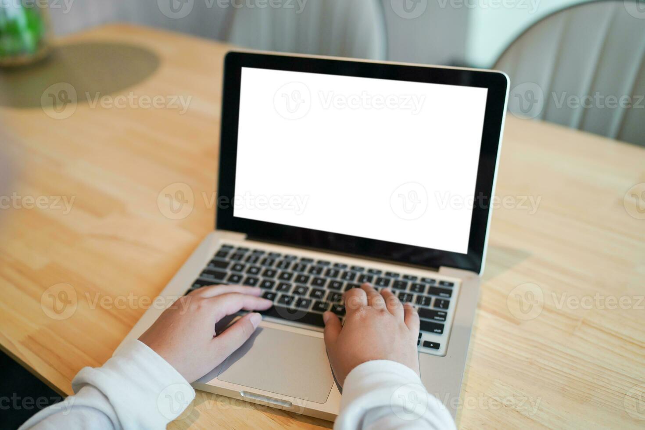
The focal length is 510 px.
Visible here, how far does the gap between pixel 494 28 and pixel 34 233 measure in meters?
2.16

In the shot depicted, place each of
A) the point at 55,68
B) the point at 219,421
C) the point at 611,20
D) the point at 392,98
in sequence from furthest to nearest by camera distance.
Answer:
the point at 55,68 → the point at 611,20 → the point at 392,98 → the point at 219,421

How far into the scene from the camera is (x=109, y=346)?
0.61 metres

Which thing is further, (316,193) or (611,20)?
(611,20)

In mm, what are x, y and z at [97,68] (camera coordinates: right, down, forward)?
(-598, -389, 1361)

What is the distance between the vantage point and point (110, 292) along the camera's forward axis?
2.27ft

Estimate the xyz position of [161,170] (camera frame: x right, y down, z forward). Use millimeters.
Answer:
(-302, -85, 964)

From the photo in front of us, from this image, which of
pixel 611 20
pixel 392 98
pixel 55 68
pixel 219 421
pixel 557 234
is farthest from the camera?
pixel 55 68

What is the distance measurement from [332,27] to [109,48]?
651 mm

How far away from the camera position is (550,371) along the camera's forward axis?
569 millimetres

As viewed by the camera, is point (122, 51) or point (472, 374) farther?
point (122, 51)

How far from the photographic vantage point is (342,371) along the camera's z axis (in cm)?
53

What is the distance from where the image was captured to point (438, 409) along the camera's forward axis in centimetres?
48

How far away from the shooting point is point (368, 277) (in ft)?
2.15

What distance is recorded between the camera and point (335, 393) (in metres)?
0.52

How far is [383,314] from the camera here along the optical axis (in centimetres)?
57

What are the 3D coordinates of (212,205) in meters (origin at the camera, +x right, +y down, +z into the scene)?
(-0.19, -0.02, 0.87)

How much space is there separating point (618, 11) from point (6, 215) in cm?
125

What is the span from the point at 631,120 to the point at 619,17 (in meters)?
0.22

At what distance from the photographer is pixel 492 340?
2.02 feet

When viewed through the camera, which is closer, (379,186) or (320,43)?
(379,186)

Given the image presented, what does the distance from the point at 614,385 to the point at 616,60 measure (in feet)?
2.67

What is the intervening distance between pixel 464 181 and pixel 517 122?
0.52 meters
